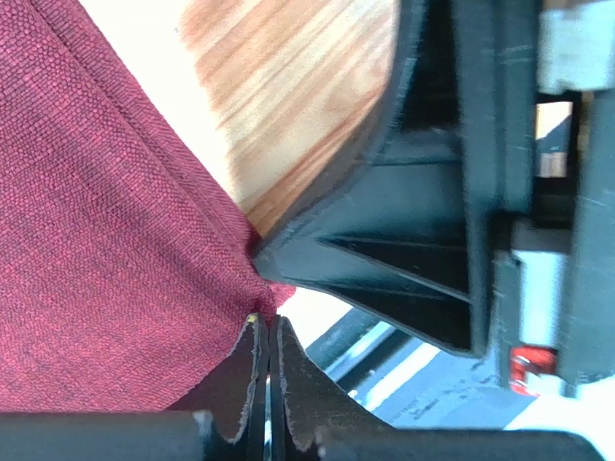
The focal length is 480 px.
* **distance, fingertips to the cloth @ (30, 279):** 0.077 metres.
